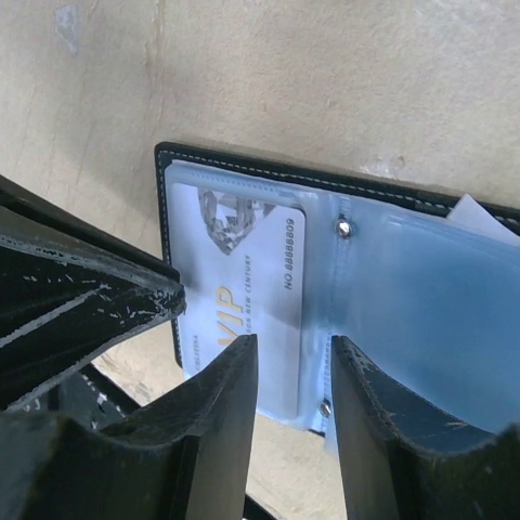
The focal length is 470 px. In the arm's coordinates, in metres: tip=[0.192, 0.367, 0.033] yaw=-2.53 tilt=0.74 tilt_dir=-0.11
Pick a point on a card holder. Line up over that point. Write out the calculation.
Card holder: pixel (379, 293)
Going straight down, the gripper lands at: (316, 332)
Error right in the image ≈ 0.022 m
Error up in the image ≈ 0.020 m
Image right, in the arm's axes = (cos(yaw), sin(yaw)) = (cos(-2.53), sin(-2.53)) = (-0.819, -0.574)
Image up, in the arm's axes = (-sin(yaw), cos(yaw)) = (0.574, -0.819)
Move = error right × image right + error up × image up = 0.022 × (-0.819, -0.574) + 0.020 × (0.574, -0.819) = (-0.007, -0.029) m
New position = tip + move = (0.192, 0.367) + (-0.007, -0.029) = (0.185, 0.338) m
Length of the move = √((-0.007)² + (-0.029)²) = 0.030 m
Lined up already (within 0.02 m)? 0.030 ≥ 0.02, so no
